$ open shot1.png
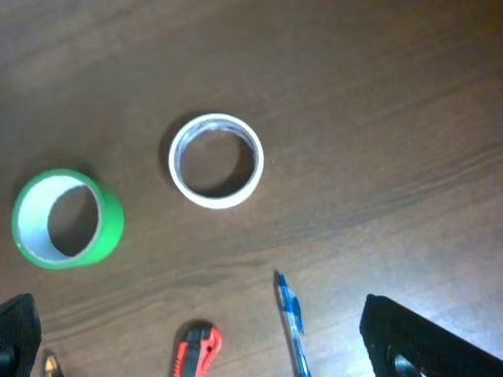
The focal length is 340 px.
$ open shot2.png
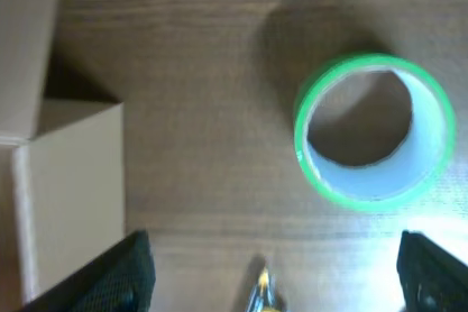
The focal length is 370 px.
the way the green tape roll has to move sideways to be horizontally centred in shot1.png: right.
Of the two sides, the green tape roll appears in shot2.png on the right.
